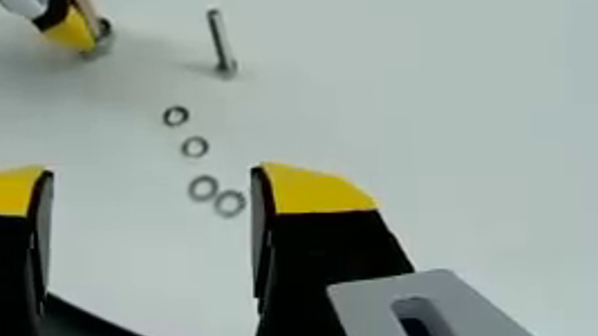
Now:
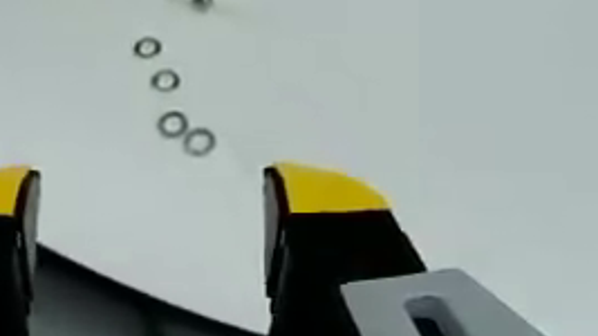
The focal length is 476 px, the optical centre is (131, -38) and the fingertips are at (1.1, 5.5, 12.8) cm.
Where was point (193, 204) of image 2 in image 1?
[224, 264]
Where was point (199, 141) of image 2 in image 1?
[229, 203]
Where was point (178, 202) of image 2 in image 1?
[209, 262]
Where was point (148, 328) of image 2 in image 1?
out of view
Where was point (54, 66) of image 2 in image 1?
[85, 138]
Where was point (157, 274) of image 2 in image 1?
[192, 331]
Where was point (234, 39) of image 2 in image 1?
[259, 100]
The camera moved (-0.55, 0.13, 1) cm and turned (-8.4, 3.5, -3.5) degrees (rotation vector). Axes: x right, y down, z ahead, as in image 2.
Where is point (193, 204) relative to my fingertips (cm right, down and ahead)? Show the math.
Match in image 1: (224, 264)
Lens distortion: too large to triangulate
Estimated depth ~ 23.6 cm
Right of the camera ~ 3.4 cm
Down from the camera ~ 13.4 cm
Offset = (right, down, depth) - fingertips = (3.4, 13.4, 23.6) - (1.1, 5.5, 12.8) = (2.3, 7.9, 10.8) cm
Would the fingertips close on that exact spot? no
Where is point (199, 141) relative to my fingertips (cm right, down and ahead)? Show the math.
Match in image 1: (229, 203)
Lens distortion: too large to triangulate
Estimated depth ~ 26.5 cm
Right of the camera ~ 4.0 cm
Down from the camera ~ 10.6 cm
Offset = (right, down, depth) - fingertips = (4.0, 10.6, 26.5) - (1.1, 5.5, 12.8) = (2.9, 5.1, 13.7) cm
Would the fingertips close on that exact spot? no
